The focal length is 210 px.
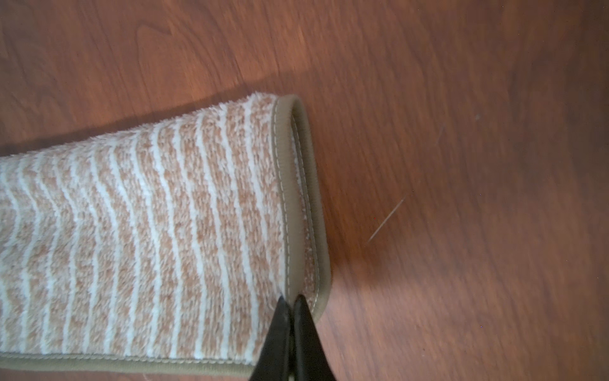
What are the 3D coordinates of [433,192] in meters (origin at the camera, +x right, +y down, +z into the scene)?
(0.066, 0.002, 0.101)

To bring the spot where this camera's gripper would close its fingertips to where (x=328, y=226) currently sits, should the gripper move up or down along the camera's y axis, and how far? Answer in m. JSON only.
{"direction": "up", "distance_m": 0.032}

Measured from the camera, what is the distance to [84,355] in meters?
0.130

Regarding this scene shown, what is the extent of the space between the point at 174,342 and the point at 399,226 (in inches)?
5.14

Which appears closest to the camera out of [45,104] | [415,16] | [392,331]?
[415,16]

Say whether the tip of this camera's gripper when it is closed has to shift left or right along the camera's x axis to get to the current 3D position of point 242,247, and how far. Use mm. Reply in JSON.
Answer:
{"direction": "left", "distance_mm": 27}

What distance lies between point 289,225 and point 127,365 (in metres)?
0.128

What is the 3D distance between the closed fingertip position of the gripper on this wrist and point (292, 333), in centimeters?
1.5

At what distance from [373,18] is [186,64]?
0.322 ft

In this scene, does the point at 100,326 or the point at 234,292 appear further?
the point at 100,326

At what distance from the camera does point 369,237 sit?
0.110m

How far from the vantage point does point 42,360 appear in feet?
0.449

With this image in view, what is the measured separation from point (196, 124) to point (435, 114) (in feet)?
0.368

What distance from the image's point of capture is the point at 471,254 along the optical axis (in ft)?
0.334

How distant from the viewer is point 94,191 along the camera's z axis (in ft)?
0.393

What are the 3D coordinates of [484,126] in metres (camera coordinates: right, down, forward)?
(0.083, -0.025, 0.094)

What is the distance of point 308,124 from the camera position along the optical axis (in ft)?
0.353

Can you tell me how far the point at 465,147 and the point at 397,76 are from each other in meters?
0.043

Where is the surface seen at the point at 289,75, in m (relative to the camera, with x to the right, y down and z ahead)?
(-0.003, -0.053, 0.107)

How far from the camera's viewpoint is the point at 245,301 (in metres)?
0.103

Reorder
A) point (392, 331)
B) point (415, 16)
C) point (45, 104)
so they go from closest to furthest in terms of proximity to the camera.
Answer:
point (415, 16)
point (392, 331)
point (45, 104)

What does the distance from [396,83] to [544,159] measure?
0.069 meters

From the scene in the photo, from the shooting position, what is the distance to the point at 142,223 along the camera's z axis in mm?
117

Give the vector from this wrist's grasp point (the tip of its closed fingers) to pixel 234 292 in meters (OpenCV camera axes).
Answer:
(-0.031, -0.003, 0.010)

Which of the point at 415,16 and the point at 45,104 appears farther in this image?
the point at 45,104

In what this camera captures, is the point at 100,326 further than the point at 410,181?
Yes

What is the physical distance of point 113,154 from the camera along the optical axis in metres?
0.114
